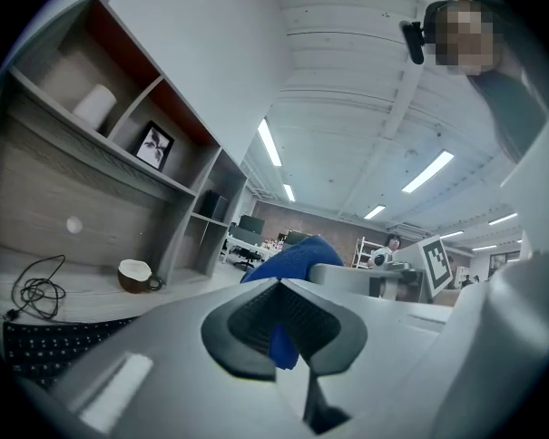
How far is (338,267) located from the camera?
12.8 centimetres

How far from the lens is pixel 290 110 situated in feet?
5.914

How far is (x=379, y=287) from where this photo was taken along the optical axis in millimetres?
108

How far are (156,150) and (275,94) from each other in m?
1.199

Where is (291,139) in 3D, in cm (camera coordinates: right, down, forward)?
(33.6, -158.1, 243.0)

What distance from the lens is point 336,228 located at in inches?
195.75

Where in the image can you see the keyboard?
(52,346)

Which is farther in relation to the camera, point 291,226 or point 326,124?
point 291,226

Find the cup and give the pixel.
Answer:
(135,274)

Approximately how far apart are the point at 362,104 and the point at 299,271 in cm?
226.2

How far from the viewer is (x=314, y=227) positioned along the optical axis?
515.2cm

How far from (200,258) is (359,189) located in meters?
3.530

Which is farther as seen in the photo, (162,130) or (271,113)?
(271,113)

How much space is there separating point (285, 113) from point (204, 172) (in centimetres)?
218.9

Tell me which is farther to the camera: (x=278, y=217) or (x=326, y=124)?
(x=278, y=217)

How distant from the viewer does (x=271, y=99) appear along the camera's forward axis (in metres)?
0.961

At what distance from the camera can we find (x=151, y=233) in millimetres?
421

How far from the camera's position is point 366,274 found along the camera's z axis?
0.116 metres

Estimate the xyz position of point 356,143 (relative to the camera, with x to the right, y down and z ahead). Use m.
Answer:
(1.419, -1.309, 1.963)
